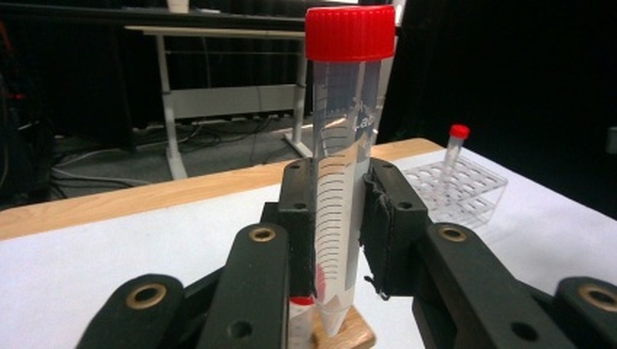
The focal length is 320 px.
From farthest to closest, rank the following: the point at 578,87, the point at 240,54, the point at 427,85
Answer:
the point at 240,54 > the point at 427,85 > the point at 578,87

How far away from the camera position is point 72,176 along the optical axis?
1527mm

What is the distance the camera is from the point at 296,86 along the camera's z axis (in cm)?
187.2

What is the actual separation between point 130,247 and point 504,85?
4.099ft

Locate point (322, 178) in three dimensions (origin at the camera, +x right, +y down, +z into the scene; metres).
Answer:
(0.003, 0.001, 0.080)

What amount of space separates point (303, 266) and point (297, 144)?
1941 mm

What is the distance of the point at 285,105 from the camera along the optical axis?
76.45 inches

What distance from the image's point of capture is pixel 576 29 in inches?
35.05

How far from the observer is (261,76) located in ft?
7.12

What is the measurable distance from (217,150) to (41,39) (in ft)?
3.10

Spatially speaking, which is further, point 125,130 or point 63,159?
point 63,159

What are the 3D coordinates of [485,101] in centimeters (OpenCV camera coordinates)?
(67.3, -28.4, 119.7)

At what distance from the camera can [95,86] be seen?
1.44 metres

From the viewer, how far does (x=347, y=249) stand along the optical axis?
95 millimetres

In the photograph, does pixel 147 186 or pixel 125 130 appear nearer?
pixel 147 186

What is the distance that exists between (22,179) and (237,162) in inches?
36.62

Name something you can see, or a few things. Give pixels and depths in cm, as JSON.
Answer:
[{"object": "red-capped centrifuge tube", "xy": [342, 181], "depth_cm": 8.0}]

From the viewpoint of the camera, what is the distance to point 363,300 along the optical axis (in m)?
0.32
